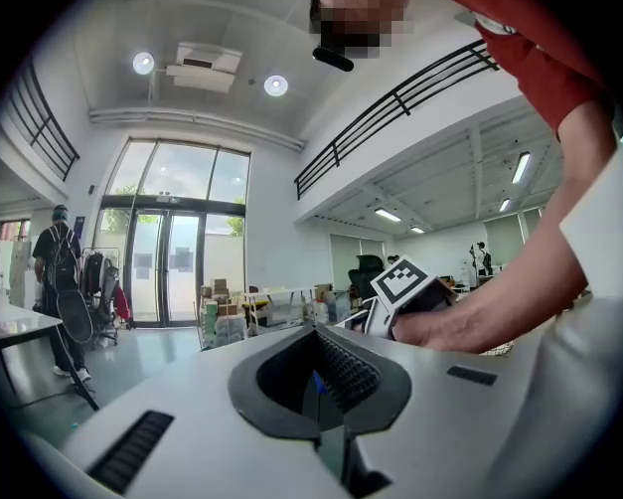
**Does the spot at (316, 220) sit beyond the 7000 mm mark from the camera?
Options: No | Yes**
No

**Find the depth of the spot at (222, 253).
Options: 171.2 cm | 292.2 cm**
292.2 cm

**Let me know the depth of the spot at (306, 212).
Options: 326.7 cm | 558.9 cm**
326.7 cm

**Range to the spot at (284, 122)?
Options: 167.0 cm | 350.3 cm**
350.3 cm

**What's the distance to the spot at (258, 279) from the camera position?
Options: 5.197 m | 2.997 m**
2.997 m

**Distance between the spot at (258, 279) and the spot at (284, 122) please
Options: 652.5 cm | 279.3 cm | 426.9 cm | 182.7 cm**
426.9 cm

